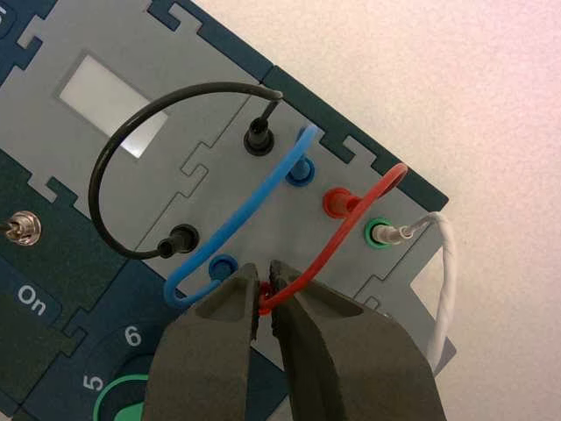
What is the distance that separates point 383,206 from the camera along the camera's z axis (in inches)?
6.79

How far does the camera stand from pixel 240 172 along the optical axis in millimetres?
169

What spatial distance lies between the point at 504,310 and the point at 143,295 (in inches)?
9.30

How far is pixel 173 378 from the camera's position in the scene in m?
0.068

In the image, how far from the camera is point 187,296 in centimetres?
17.2

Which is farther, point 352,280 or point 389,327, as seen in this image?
point 352,280

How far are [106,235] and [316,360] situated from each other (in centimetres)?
6.6

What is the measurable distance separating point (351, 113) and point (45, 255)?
201 mm

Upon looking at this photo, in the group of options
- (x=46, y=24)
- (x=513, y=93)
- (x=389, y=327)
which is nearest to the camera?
(x=389, y=327)

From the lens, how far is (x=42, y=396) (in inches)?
6.78

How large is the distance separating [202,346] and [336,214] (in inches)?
4.21

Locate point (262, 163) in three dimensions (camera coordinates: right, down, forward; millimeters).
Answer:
(-9, -21, 170)

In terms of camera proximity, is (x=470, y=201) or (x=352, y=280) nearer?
(x=352, y=280)

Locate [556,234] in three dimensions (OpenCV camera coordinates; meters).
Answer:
(0.179, 0.016, 0.264)

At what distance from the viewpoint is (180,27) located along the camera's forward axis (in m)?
0.165

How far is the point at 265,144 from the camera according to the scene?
161mm

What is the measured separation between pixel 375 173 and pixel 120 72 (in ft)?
0.410

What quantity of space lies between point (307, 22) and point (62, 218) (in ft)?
0.641

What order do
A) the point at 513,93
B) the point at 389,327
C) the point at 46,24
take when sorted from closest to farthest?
the point at 389,327, the point at 46,24, the point at 513,93

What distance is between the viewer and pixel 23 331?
170mm

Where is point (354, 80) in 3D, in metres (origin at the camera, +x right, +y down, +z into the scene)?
(0.048, -0.086, 0.254)

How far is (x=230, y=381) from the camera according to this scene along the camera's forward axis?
68 mm

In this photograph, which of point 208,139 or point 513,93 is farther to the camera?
point 513,93
